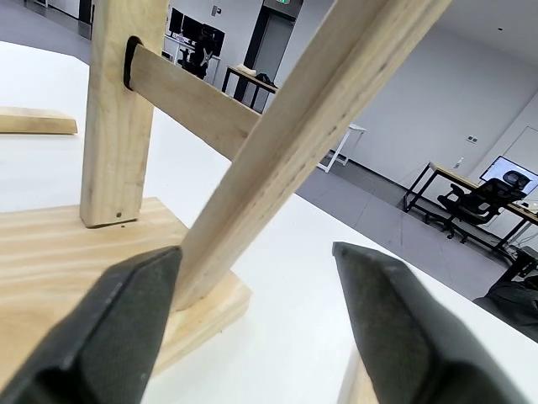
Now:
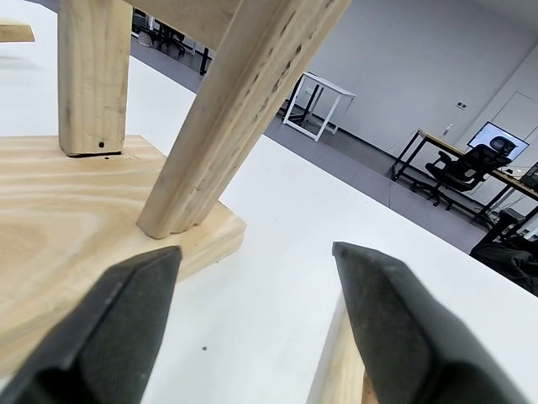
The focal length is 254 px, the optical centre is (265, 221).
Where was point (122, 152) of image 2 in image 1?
[138, 219]
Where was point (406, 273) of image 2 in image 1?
on the gripper
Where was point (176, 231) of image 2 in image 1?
[182, 308]
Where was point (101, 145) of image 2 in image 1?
[118, 215]
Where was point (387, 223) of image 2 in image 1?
hidden
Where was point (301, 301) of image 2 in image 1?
[306, 376]
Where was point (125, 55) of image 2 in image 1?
[146, 137]
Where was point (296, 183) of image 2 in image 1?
[304, 234]
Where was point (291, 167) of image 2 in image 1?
[299, 215]
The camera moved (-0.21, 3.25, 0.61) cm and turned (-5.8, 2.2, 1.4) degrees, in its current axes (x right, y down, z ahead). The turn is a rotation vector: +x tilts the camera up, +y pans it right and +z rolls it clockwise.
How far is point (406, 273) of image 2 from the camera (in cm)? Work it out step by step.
In image 1: it moves with the camera, so can't triangulate
Estimated depth ≈ 6.8 cm
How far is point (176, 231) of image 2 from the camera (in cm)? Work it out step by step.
In image 1: (182, 308)
Lens distortion: small
Corrected for the turn = (182, 308) rotated by (5.8, -2.2, -1.4) degrees = (175, 283)
Disparity in y = 283 − 231 = 52 px
Pixels from centre = 283 − 221 = 62 px
Depth = (focal length × move down − pixels from centre × move ahead) / disparity = (254 × 3.25 − 62 × 0.61) / 52 = (825.5 − 37.82) / 52 = 787.68 / 52 = 15.1 cm
